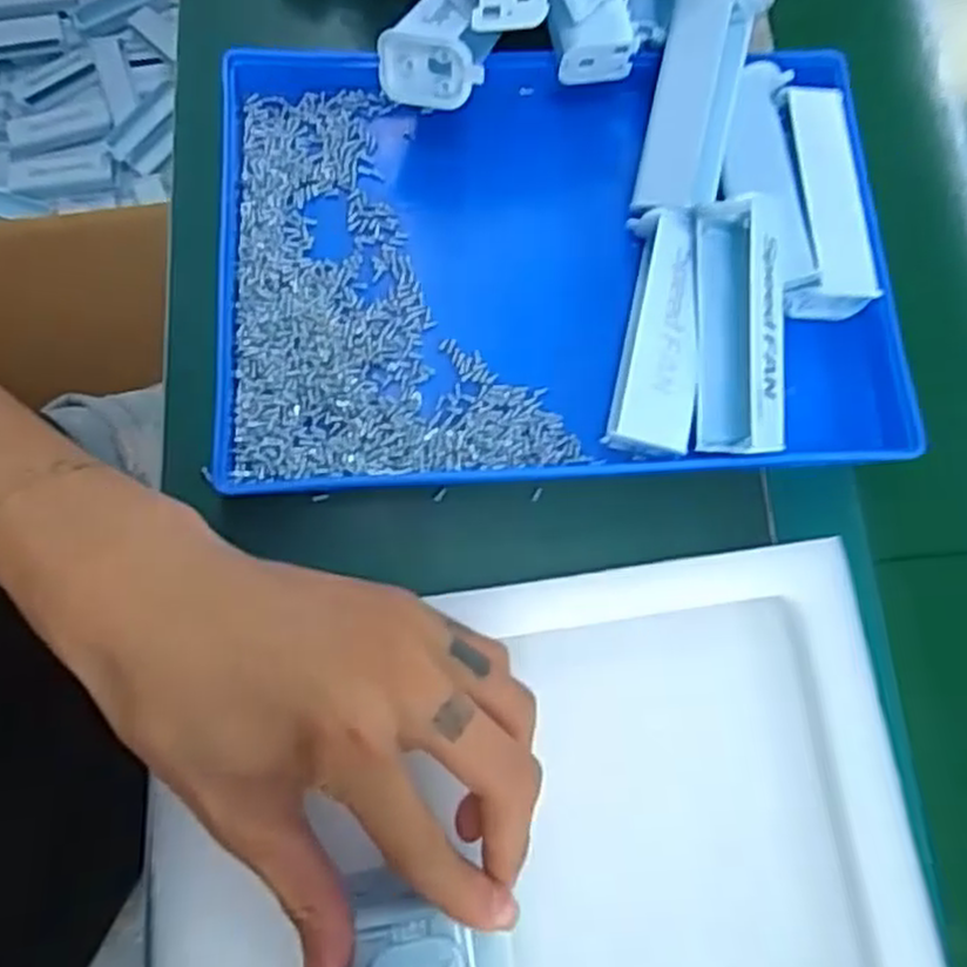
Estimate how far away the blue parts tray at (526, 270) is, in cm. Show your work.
Opposite edges: (219, 270), (887, 274)
Actual size ~ 28.9 cm
Apparent size = sqrt((887 - 219)**2 + (274 - 270)**2) = 668 px
Focal length ~ 860 px
Depth = focal length * actual size / apparent size = 860 * 28.9 / 668 = 37.2 cm
